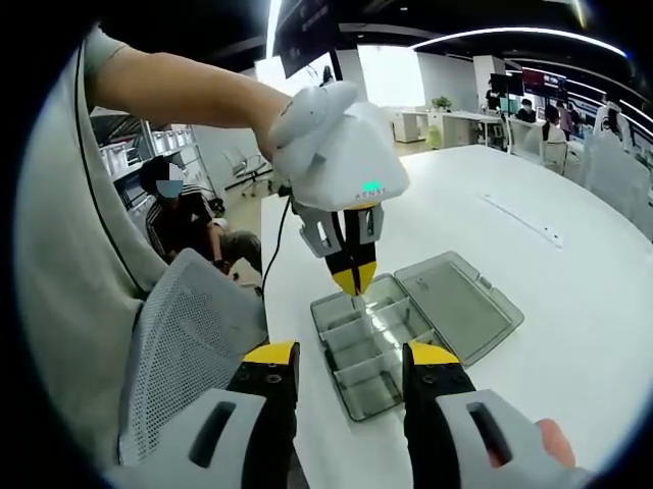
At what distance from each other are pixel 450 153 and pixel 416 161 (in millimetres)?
231

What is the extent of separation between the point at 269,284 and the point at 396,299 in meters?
0.23

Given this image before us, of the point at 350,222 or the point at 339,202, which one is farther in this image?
the point at 350,222

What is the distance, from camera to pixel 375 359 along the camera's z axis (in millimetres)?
191

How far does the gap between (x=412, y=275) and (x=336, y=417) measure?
0.22 metres

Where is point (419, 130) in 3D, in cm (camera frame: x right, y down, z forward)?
(174.1, -265.5, 415.8)

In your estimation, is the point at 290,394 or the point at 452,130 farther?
the point at 452,130

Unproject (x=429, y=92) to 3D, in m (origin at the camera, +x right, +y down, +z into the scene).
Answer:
(2.073, -3.762, 3.892)

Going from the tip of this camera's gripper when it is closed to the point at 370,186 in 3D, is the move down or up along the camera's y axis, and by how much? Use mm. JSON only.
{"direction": "up", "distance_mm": 88}

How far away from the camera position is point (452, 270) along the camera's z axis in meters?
0.30

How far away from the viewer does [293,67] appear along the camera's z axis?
30.26 inches

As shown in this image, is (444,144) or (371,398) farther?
(444,144)

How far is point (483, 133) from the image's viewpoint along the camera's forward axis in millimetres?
3306

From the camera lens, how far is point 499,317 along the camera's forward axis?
21.5 centimetres

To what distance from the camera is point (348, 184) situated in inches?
4.27

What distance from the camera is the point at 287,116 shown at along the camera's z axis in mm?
84

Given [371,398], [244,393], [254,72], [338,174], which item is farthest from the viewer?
[254,72]

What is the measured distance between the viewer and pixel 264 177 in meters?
3.69

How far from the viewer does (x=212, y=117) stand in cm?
17.4

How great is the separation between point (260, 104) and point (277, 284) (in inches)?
12.14

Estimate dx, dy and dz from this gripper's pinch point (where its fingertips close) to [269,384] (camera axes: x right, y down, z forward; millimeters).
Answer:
(-40, -2, -60)

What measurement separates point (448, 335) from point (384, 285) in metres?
0.11

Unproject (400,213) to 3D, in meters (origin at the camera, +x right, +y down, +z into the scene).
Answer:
(0.137, -0.081, 0.499)

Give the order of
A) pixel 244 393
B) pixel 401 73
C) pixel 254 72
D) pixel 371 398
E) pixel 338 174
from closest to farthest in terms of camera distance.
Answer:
pixel 244 393 → pixel 338 174 → pixel 371 398 → pixel 254 72 → pixel 401 73

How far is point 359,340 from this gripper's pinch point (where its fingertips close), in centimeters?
15.2

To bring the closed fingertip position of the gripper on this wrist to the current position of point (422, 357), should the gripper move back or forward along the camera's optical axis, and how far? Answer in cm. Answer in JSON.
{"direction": "back", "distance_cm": 4.0}

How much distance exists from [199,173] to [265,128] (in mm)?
3347
